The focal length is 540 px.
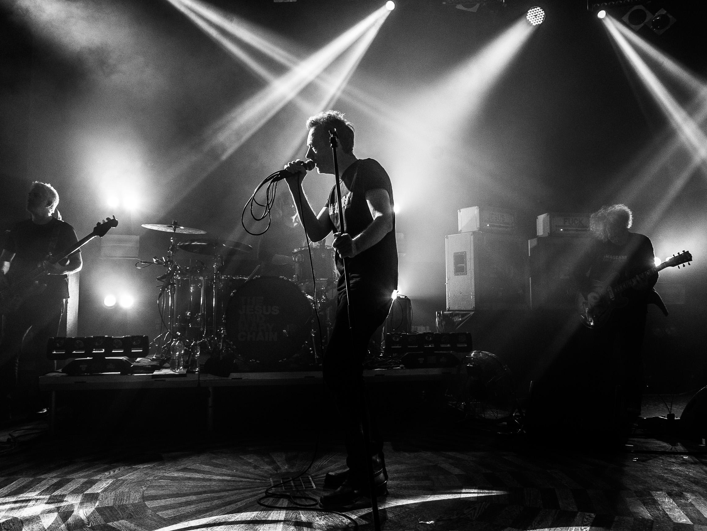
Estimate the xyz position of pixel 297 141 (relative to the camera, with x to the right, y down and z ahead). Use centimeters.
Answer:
(-89, -198, 867)

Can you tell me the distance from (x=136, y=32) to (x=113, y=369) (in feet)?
18.9

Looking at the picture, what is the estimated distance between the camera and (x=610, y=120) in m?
8.70

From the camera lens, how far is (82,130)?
7.83 meters

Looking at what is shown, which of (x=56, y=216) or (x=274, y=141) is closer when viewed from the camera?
(x=56, y=216)

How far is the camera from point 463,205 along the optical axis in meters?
9.03

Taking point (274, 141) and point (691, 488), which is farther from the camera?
point (274, 141)

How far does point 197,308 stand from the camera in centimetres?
566

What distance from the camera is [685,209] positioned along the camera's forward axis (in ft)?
26.2

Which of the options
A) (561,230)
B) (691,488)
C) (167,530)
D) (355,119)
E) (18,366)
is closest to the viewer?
(167,530)

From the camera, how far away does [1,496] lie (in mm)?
2874

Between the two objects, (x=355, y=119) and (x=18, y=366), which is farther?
(x=355, y=119)

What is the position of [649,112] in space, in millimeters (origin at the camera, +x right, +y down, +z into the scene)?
(4592, -2376, 8457)

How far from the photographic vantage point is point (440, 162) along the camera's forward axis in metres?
9.11

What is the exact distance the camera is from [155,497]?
2855 mm

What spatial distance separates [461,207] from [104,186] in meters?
5.58

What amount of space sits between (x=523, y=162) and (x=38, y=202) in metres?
7.05

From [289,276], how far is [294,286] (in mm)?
1278

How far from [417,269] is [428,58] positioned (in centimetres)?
355

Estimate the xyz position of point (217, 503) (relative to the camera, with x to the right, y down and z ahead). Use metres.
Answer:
(-0.68, 1.19, 2.77)

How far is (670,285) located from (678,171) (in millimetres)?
1963

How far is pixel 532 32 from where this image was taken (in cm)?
888

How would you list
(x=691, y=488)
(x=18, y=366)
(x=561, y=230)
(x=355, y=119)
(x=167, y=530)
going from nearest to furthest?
(x=167, y=530) → (x=691, y=488) → (x=18, y=366) → (x=561, y=230) → (x=355, y=119)
